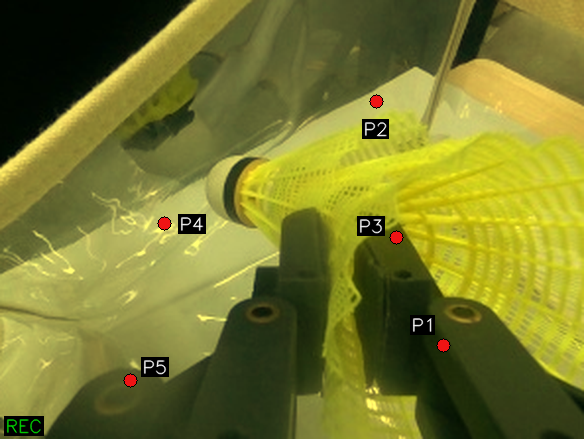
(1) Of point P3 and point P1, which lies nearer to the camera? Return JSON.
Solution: {"result": "point P1"}
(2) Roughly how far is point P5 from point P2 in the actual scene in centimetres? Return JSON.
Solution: {"result_cm": 37.1}
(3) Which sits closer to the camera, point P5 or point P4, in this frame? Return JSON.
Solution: {"result": "point P5"}
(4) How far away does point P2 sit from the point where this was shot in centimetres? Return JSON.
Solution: {"result_cm": 39.2}
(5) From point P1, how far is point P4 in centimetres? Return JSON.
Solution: {"result_cm": 27.7}
